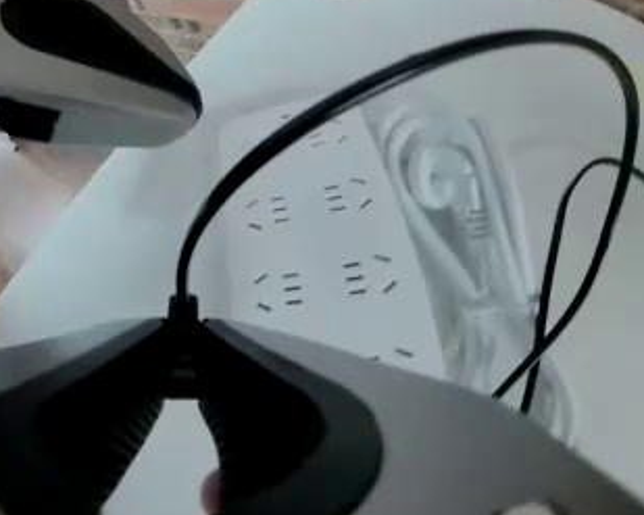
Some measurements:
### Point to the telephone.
not in the image

